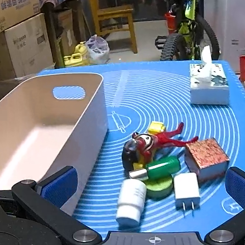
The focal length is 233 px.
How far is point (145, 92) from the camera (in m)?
0.60
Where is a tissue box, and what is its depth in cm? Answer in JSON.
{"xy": [209, 84], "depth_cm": 50.8}
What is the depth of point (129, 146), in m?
0.33
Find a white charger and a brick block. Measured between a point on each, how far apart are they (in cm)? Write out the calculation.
White charger: at (186, 191), depth ≈ 31.4 cm
Brick block: at (206, 157), depth ≈ 34.7 cm
Offset in the image plane ≈ 5.5 cm
Depth offset = 34.7 - 31.4 = 3.3 cm
Distance = sqrt(offset in the image plane^2 + depth offset^2) = sqrt(5.5^2 + 3.3^2) = 6.4 cm
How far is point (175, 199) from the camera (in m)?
0.31
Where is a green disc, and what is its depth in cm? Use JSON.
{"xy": [160, 189], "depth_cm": 32.5}
